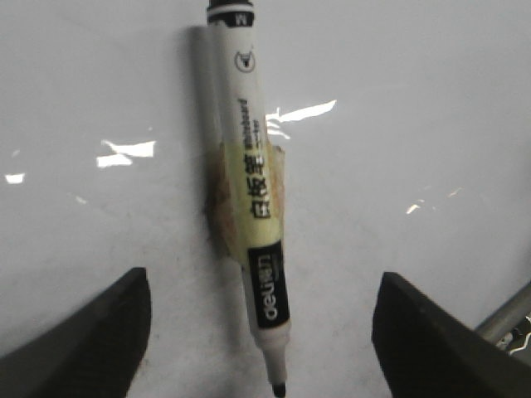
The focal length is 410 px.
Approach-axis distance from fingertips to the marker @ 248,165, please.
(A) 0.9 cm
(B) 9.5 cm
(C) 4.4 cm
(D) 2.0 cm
D
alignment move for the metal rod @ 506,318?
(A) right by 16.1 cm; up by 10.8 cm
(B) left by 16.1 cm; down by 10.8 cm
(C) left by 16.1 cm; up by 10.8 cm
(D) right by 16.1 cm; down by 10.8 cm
D
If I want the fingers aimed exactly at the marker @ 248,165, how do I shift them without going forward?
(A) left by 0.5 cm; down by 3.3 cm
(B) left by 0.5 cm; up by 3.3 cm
B
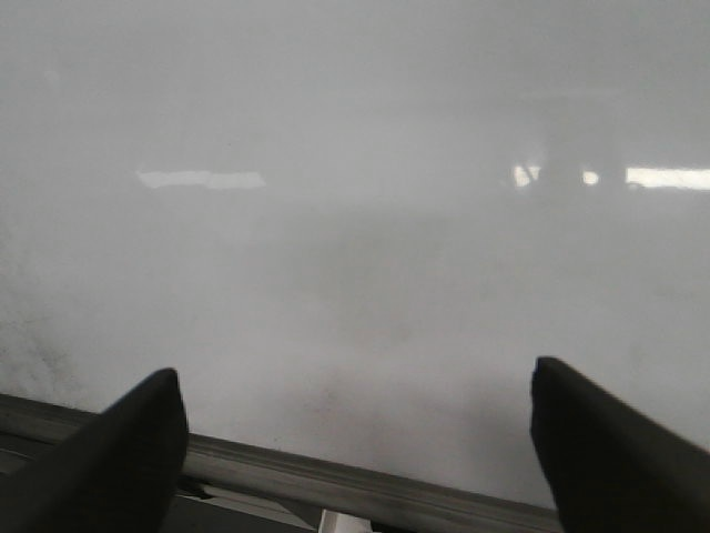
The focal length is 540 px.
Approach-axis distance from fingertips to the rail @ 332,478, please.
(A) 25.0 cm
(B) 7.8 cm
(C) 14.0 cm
B
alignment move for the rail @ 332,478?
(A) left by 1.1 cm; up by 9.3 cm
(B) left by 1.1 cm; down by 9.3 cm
B
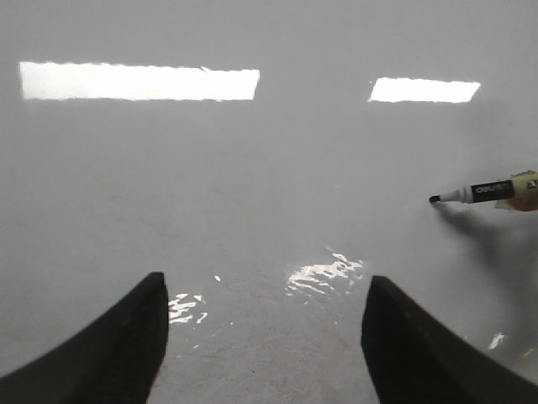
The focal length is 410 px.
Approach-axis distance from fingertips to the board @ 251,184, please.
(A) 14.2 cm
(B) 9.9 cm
A
